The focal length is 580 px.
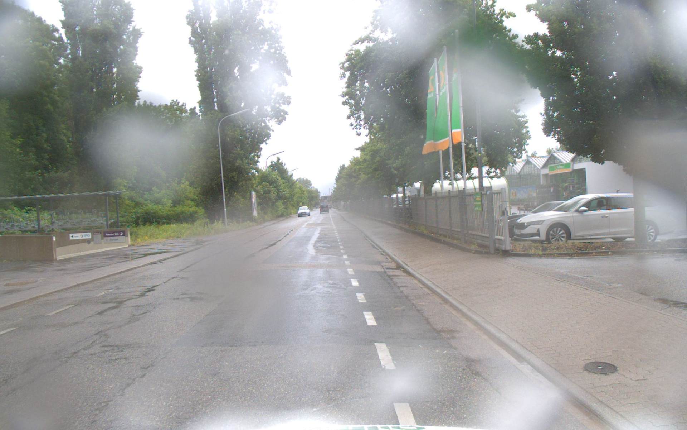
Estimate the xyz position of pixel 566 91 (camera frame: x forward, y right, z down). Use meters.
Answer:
(15.15, 5.71, -3.00)

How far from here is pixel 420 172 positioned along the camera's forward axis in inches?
1085

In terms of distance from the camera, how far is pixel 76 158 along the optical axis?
63638 mm

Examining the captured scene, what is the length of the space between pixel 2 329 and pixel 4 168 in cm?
4845

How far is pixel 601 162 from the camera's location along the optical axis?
15.5 metres

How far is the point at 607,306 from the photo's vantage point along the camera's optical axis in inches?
304

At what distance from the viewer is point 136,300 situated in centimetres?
1056

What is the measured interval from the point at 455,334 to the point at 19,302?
914 cm

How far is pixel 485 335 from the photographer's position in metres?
7.09

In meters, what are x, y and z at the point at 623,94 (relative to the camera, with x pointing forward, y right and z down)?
(14.20, 6.74, -2.73)

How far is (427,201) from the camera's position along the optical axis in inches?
1003

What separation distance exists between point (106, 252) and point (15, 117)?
29613 millimetres

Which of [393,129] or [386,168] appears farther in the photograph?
[386,168]

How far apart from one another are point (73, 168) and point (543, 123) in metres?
62.0

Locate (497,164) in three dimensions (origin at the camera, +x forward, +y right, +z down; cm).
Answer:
(2728, 703, -211)

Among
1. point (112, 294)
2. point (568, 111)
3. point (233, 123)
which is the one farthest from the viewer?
point (233, 123)

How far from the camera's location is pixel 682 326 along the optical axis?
6386 mm

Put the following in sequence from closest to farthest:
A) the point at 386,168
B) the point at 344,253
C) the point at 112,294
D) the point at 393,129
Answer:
the point at 112,294 → the point at 344,253 → the point at 393,129 → the point at 386,168

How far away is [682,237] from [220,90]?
51.1 metres

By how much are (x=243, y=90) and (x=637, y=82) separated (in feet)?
160

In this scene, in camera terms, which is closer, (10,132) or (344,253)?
(344,253)

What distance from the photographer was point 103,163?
200 feet
